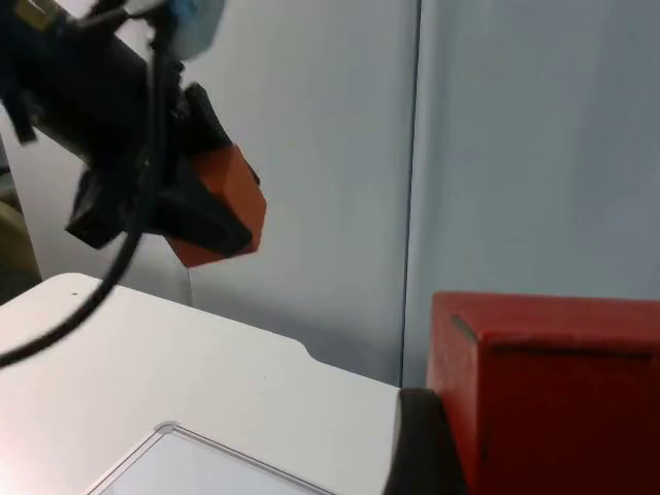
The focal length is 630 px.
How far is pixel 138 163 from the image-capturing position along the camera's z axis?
1.033 feet

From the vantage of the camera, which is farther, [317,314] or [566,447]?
[317,314]

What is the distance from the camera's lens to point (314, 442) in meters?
0.750

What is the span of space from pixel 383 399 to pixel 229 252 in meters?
0.510

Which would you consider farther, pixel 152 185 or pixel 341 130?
pixel 341 130

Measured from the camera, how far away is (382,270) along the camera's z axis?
0.852 m

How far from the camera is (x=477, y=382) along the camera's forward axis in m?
0.091

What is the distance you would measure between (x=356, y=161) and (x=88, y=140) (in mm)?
509

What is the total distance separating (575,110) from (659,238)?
158 mm

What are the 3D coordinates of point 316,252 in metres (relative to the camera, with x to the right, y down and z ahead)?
(-0.018, -0.019, 0.898)

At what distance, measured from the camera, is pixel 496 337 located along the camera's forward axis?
9.1cm

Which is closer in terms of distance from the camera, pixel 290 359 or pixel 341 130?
pixel 341 130

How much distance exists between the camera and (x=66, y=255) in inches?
47.25

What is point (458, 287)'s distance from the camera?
80.2 cm

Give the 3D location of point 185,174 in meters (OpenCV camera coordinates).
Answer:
(-0.074, -0.047, 0.326)

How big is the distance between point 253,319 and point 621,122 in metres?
0.625

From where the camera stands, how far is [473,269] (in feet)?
2.557

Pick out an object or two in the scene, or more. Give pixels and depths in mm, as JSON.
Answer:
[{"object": "red cube", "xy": [552, 396], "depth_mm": 91}, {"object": "grey partition wall", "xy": [516, 155], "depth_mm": 685}]
